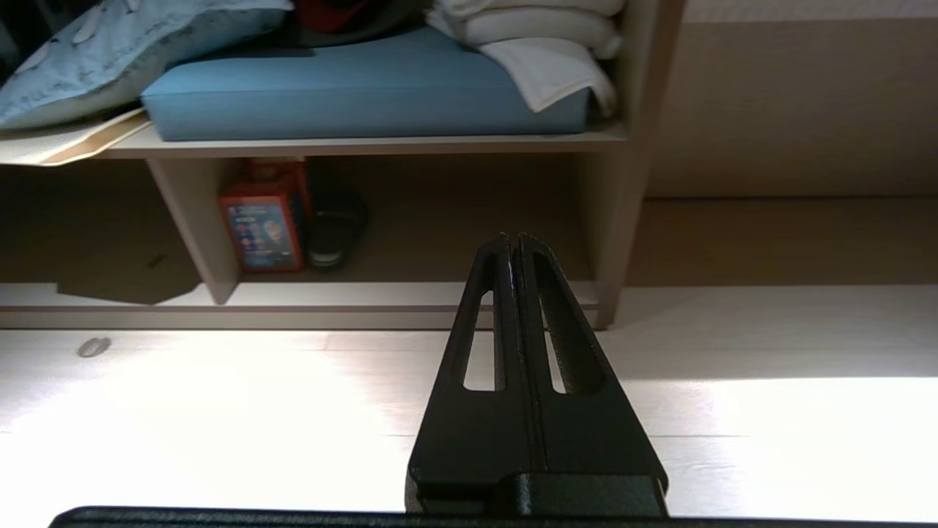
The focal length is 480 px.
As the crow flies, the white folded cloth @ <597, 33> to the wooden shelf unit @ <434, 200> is 60 centimetres.
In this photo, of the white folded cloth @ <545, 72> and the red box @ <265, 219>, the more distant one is the red box.
